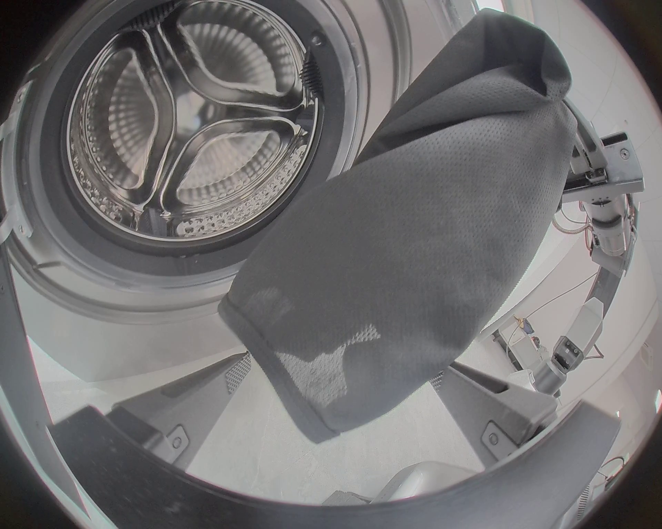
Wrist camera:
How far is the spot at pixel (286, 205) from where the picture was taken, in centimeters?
Roughly 27.3 centimeters from the viewpoint.

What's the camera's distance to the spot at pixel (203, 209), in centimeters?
Looks like 40.9 centimeters.

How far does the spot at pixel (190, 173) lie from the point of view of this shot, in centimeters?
Its depth is about 32.3 centimeters.

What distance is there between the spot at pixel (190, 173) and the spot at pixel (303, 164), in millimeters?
Just about 303 millimeters.

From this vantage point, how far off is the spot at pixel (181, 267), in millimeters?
Around 194 millimeters.

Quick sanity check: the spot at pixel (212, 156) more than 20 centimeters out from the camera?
Yep

